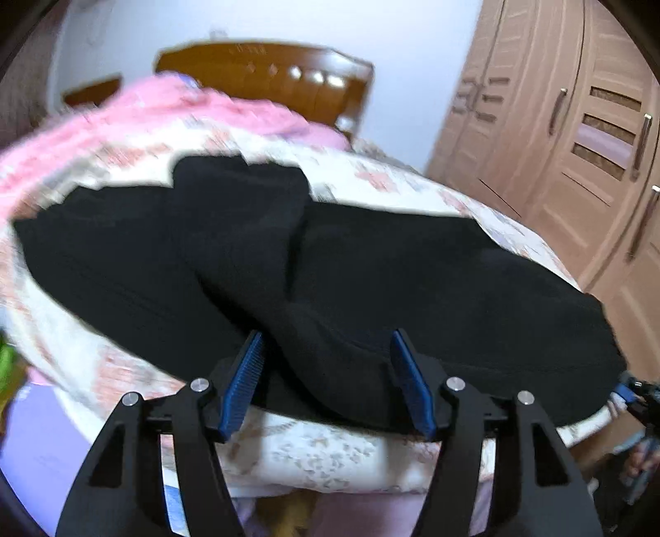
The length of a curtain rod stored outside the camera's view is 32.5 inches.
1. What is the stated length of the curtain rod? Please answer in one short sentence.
The stated length of the curtain rod is 32.5 inches.
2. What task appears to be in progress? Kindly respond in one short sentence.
It appears that a piece of cloth is being folded or arranged on a bed.
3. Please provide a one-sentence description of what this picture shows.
A gripper with two dark fingers is positioned before a bed on which a piece of black fabric lies over a patterned sheet, with wooden cabinetry in the background.
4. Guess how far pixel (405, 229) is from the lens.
27.0 cm
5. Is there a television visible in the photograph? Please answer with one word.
No
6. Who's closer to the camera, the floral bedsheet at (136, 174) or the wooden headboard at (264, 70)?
The floral bedsheet
